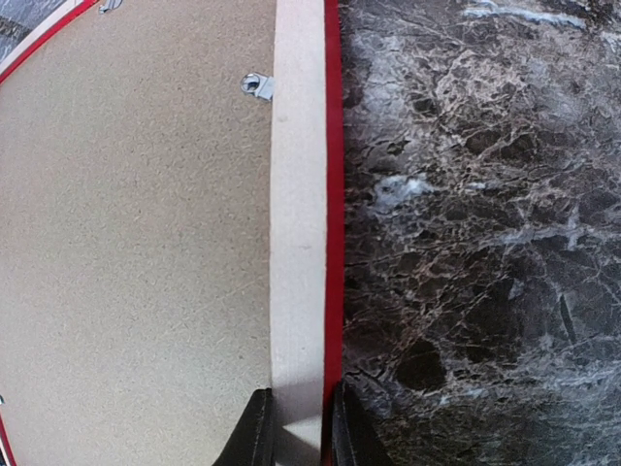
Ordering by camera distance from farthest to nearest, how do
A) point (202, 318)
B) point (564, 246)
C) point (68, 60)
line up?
point (68, 60), point (202, 318), point (564, 246)

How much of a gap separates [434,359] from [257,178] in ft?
0.263

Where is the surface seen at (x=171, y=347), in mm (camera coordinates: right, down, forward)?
(-51, 44, 118)

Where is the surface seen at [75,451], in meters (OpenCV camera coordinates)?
(-0.147, 0.141, 0.148)

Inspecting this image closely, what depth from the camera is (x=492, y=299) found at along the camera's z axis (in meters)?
0.086

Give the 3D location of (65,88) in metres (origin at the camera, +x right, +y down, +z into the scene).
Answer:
(-0.139, -0.085, 0.149)

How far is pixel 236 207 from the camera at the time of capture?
0.109 metres

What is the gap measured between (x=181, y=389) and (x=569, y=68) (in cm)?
18.3

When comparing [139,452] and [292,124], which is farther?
[139,452]

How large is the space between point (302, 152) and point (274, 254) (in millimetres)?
28

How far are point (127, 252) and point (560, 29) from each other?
0.186 m

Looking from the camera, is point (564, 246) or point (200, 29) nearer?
point (564, 246)

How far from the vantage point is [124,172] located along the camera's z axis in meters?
0.126

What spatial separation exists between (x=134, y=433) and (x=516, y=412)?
162mm

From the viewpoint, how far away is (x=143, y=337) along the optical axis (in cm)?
12.2

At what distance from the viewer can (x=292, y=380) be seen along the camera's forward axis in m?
0.085

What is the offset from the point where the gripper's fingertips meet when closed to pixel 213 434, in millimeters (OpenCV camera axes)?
(-35, 27, 18)

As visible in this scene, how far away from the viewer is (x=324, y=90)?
0.088 metres

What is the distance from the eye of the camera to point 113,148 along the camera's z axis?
12.9 centimetres

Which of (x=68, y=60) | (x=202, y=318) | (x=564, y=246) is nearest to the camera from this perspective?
(x=564, y=246)

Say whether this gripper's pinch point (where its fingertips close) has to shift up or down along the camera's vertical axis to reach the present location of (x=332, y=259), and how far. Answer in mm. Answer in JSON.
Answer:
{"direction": "up", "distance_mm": 45}

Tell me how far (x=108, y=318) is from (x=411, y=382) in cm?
12.8

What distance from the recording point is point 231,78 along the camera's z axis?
11.1cm

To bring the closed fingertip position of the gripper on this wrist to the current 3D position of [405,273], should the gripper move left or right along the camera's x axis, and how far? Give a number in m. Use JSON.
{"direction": "right", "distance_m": 0.030}

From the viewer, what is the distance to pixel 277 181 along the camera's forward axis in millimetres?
89

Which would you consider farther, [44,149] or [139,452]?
[44,149]

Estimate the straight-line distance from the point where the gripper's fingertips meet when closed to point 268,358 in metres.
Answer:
0.019
